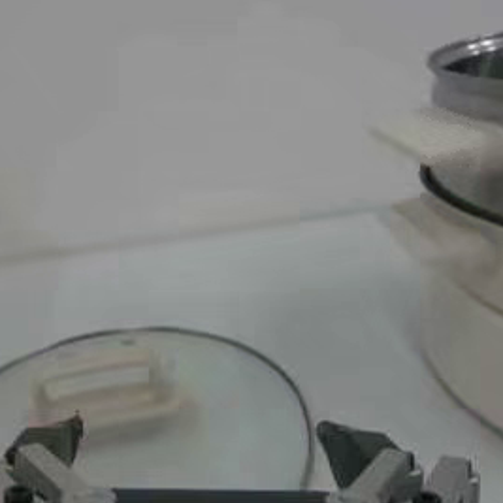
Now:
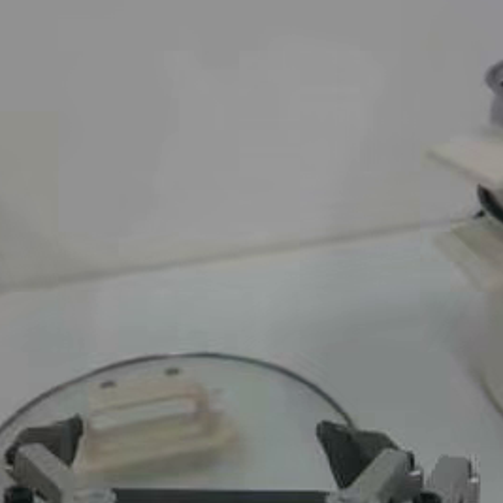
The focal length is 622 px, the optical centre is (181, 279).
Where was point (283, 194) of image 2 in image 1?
[241, 176]
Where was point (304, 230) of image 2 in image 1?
[261, 211]
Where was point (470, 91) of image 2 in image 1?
[421, 77]
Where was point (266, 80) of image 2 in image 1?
[225, 61]
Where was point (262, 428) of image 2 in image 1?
[215, 398]
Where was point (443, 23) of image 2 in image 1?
[396, 10]
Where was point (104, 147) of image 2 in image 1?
[64, 126]
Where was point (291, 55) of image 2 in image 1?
[249, 38]
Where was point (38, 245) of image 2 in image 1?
out of view
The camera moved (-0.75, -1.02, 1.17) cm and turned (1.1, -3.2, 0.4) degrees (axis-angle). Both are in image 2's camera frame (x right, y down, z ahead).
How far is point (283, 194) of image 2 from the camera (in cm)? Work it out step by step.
Same point in image 1: (241, 176)
Lens distortion: small
With the camera's turn undone = (241, 176) rotated by (-1.1, 3.2, -0.4) degrees = (275, 187)
Shift in x = 275 - 283 = -8 px, too small to triangulate
Estimated depth: about 70.1 cm
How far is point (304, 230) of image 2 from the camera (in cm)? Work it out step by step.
Same point in image 1: (261, 211)
Lens distortion: small
With the camera's turn undone = (261, 211) rotated by (-1.1, 3.2, -0.4) degrees = (296, 222)
Shift in x = 296 - 304 = -8 px, too small to triangulate
Estimated depth: about 71.9 cm
